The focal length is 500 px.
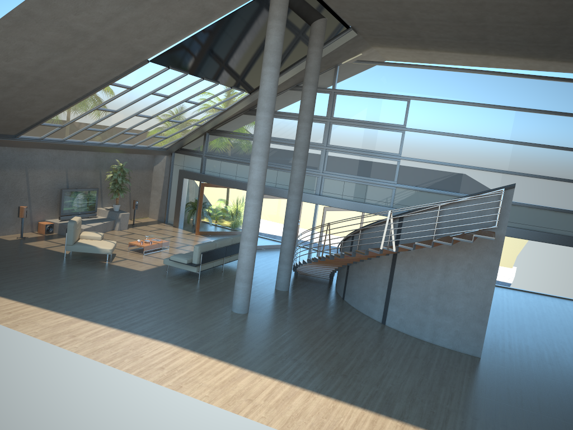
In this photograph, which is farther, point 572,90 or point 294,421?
point 572,90

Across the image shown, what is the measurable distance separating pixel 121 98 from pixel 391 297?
8.47 m

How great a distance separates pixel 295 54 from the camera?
545 inches

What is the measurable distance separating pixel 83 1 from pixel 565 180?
13292 mm

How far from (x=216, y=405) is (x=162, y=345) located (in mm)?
2124

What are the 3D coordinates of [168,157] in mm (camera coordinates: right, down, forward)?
(-4769, -2311, 19998)

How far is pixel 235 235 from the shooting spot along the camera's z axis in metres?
14.7

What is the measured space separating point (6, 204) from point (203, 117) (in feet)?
21.6

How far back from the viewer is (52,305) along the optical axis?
9891 millimetres

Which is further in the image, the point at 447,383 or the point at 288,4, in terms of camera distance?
the point at 288,4

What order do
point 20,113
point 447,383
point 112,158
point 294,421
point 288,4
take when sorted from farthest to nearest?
point 112,158 → point 20,113 → point 288,4 → point 447,383 → point 294,421

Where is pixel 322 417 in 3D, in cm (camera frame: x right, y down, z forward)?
(51, 291, 713)

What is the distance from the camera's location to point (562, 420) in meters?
8.05

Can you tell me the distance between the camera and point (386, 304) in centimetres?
1143

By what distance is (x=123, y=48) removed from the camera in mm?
10459

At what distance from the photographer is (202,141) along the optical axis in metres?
18.9

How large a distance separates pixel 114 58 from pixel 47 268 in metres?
5.38

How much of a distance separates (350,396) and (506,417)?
251 cm

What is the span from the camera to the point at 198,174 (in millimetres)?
18693

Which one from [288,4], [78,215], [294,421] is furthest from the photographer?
[78,215]

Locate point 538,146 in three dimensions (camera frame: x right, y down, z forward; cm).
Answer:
(737, -200, 1450)

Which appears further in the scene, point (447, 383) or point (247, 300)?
point (247, 300)

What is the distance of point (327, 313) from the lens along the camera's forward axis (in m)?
11.7
